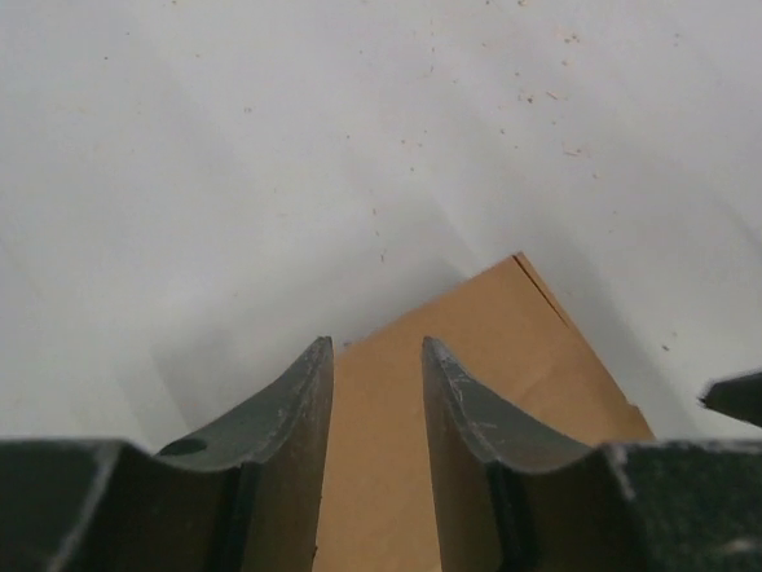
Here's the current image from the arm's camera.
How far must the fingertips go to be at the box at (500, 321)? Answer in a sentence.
The box at (500, 321) sits 115 mm from the gripper's fingertips.

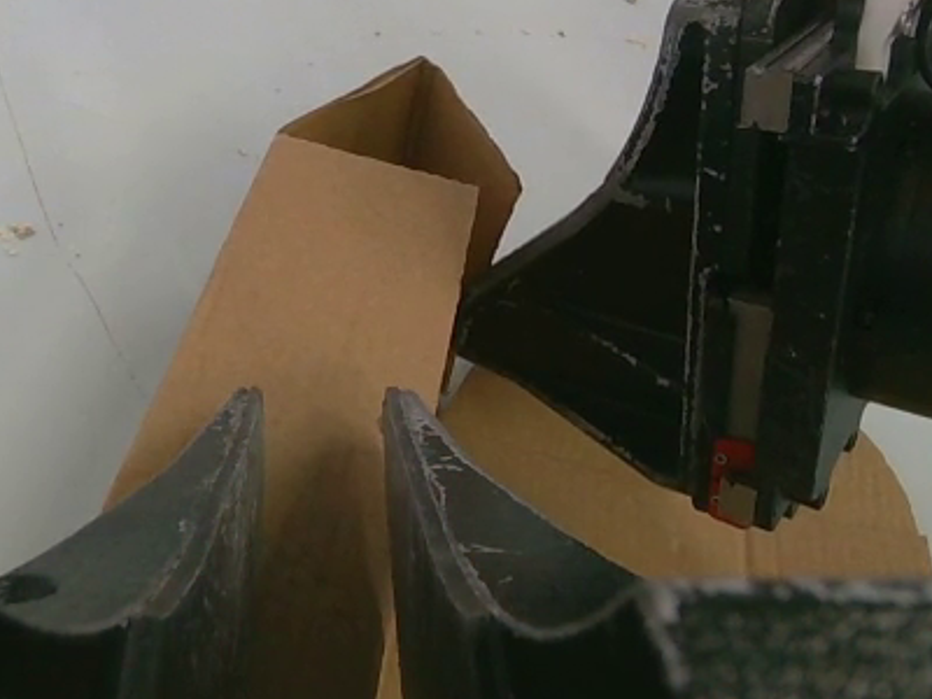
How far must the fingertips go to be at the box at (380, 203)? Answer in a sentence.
The box at (380, 203) sits 52 mm from the gripper's fingertips.

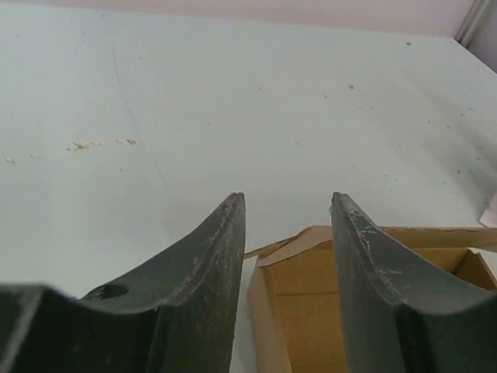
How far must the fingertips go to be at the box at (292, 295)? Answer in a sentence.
The box at (292, 295) sits 223 mm from the gripper's fingertips.

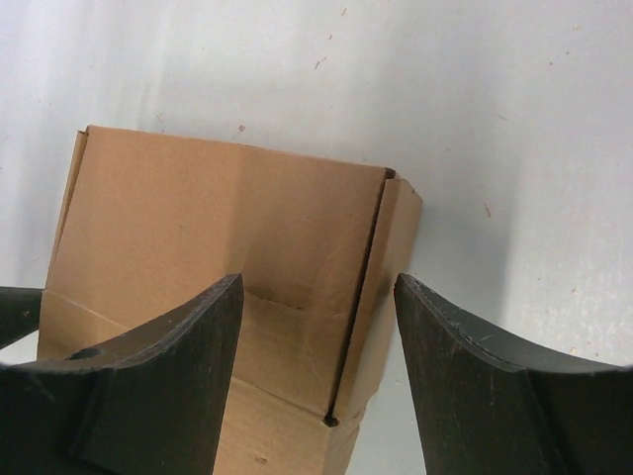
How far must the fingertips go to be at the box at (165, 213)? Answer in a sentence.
The box at (165, 213) sits 83 mm from the gripper's fingertips.

